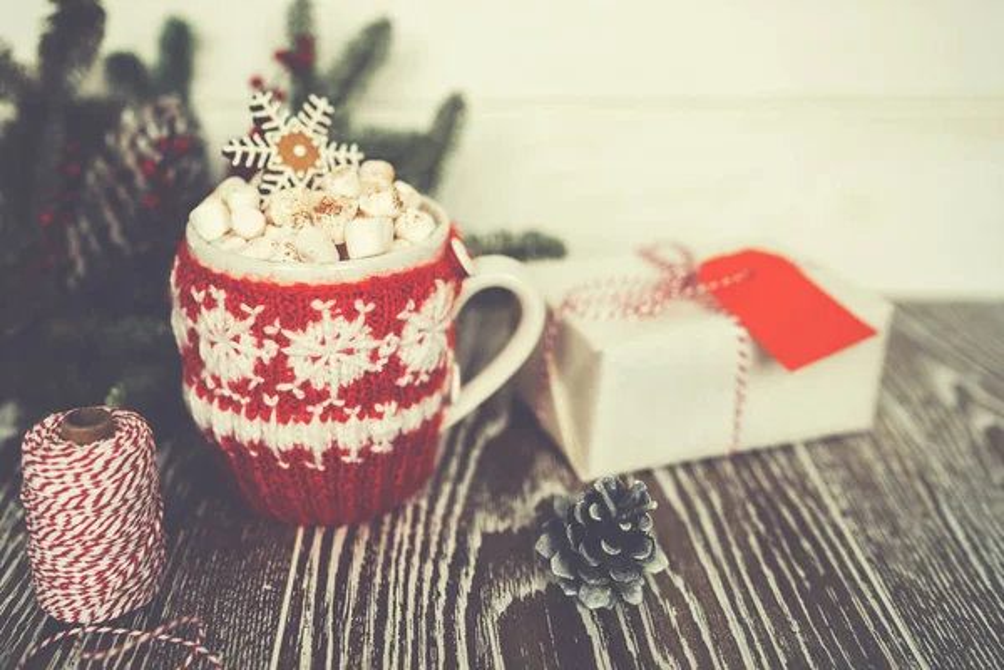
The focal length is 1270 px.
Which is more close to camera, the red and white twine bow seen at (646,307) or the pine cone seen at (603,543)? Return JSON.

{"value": "pine cone"}

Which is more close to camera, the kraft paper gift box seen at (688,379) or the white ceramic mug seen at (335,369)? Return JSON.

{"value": "white ceramic mug"}

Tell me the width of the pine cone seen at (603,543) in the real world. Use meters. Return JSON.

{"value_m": 0.042}

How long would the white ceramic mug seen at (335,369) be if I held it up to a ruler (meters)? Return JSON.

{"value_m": 0.122}

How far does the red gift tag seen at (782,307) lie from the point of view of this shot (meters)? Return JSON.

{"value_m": 0.495}

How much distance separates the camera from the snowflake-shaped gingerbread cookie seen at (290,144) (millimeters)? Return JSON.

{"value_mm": 446}

